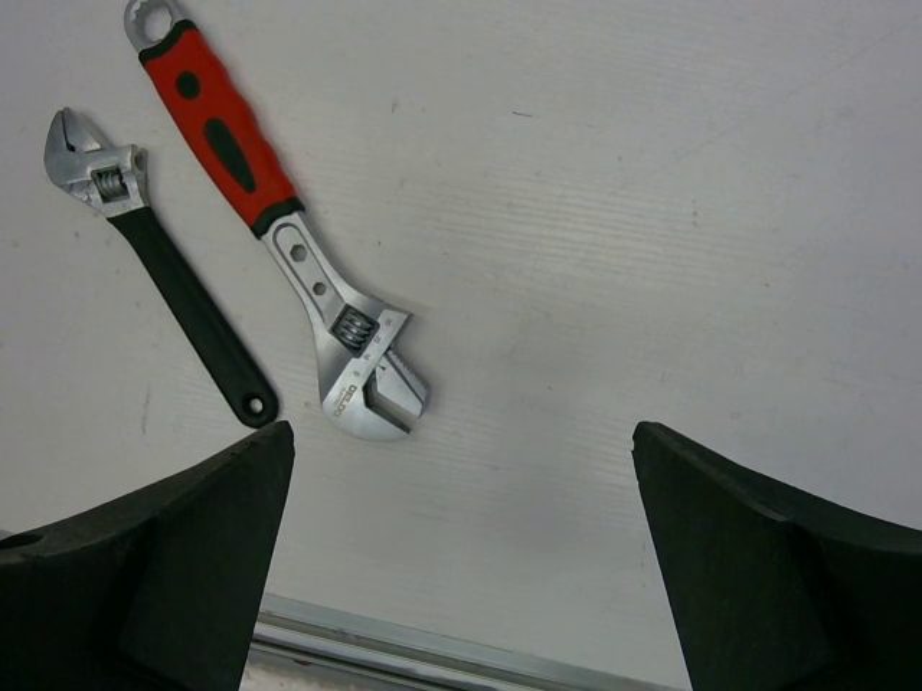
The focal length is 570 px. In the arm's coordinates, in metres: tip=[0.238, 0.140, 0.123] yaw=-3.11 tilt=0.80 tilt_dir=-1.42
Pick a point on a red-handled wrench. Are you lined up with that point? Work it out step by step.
Red-handled wrench: at (369, 389)
Going straight down, the gripper lands at: (493, 382)
Offset right in the image ≈ -0.060 m
Offset up in the image ≈ -0.002 m
Image right, in the arm's axes = (cos(yaw), sin(yaw)) = (cos(-3.11), sin(-3.11)) = (-1.000, -0.032)
Image up, in the arm's axes = (-sin(yaw), cos(yaw)) = (0.032, -1.000)
Move = offset right × image right + offset up × image up = -0.060 × (-1.000, -0.032) + (-0.002) × (0.032, -1.000) = (0.060, 0.004) m
Target = tip + move = (0.238, 0.140) + (0.060, 0.004) = (0.298, 0.144) m
Length of the move = √(0.060² + 0.004²) = 0.060 m
Lined up (within 0.02 m)? 0.060 ≥ 0.02, so no
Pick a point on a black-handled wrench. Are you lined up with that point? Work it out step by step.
Black-handled wrench: at (101, 173)
Going straight down, the gripper lands at: (493, 382)
Offset right in the image ≈ -0.197 m
Offset up in the image ≈ 0.106 m
Image right, in the arm's axes = (cos(yaw), sin(yaw)) = (cos(-3.11), sin(-3.11)) = (-1.000, -0.032)
Image up, in the arm's axes = (-sin(yaw), cos(yaw)) = (0.032, -1.000)
Move = offset right × image right + offset up × image up = -0.197 × (-1.000, -0.032) + 0.106 × (0.032, -1.000) = (0.200, -0.100) m
Target = tip + move = (0.238, 0.140) + (0.200, -0.100) = (0.438, 0.040) m
Length of the move = √(0.200² + (-0.100)²) = 0.224 m
Lined up (within 0.02 m)? 0.224 ≥ 0.02, so no
